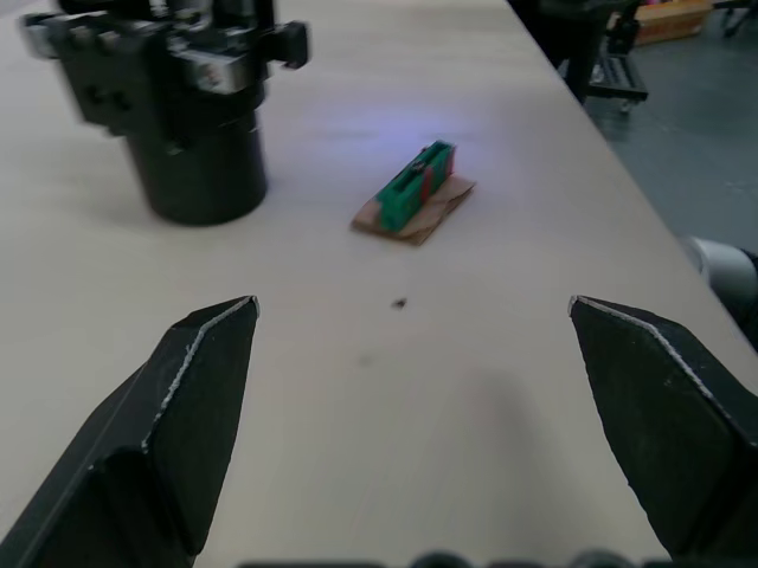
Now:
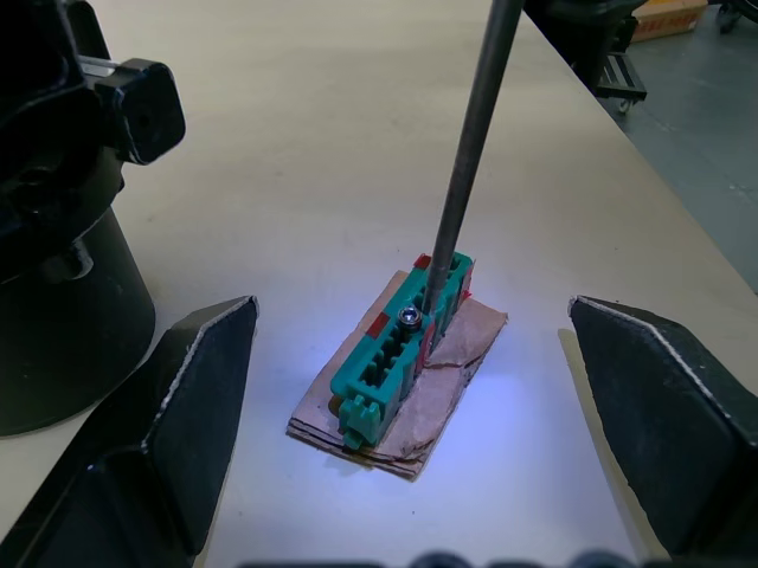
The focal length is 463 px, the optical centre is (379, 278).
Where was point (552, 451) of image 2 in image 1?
[494, 238]
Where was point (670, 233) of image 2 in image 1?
[583, 148]
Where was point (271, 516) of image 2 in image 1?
[348, 257]
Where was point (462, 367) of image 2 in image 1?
[446, 202]
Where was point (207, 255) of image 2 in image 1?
[297, 154]
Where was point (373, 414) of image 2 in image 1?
[398, 204]
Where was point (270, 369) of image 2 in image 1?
[340, 204]
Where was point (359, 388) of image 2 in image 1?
[392, 195]
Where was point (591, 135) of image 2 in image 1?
[545, 95]
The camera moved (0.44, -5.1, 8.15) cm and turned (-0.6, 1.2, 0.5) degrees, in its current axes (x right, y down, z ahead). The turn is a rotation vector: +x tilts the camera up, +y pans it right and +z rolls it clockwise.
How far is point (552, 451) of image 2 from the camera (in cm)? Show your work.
Same point in image 1: (494, 238)
Lens distortion: small
With the camera's turn undone = (494, 238) rotated by (0.6, -1.2, -0.5) degrees = (483, 232)
Shift in y = 232 - 451 = -219 px
Pixels from centre = 232 - 278 = -46 px
Depth = (focal length · move down - pixels from centre · move ahead) / shift = (463 · (-5.1) - (-46) · 8.15) / (-219) = (-2361.3 - (-374.9)) / (-219) = -1986.4 / (-219) = 9.1 cm
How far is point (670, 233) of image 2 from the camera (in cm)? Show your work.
Same point in image 1: (583, 148)
Lens distortion: small
With the camera's turn undone = (583, 148) rotated by (0.6, -1.2, -0.5) degrees = (571, 142)
Shift in x = 571 - 670 = -99 px
Pixels from centre = 571 - 379 = 192 px
Depth = (focal length · move right - pixels from centre · move ahead) / shift = (463 · 0.44 - 192 · 8.15) / (-99) = (203.72 - 1564.8) / (-99) = -1361.08 / (-99) = 13.7 cm
